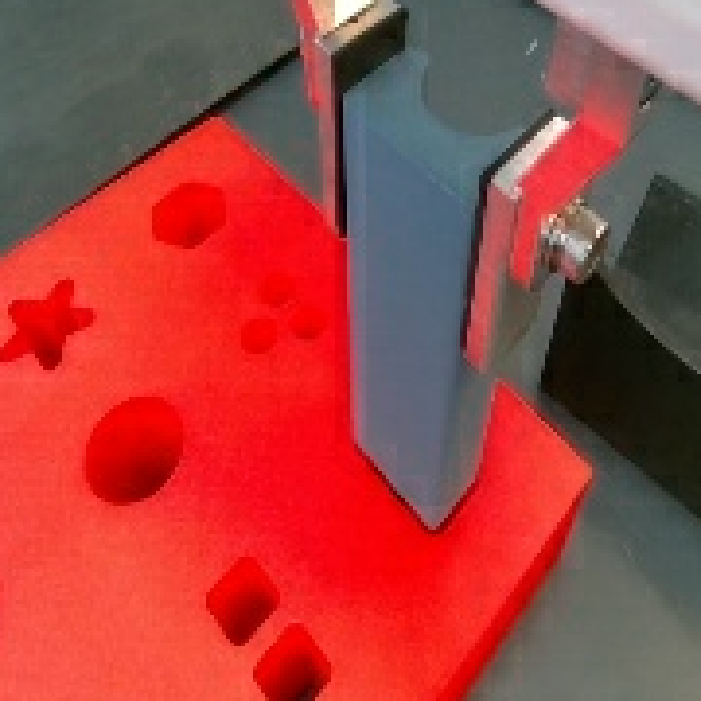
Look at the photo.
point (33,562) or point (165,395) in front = point (33,562)
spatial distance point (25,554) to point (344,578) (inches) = 4.2
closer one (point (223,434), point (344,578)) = point (344,578)
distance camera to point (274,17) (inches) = 16.6
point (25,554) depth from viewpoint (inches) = 8.1
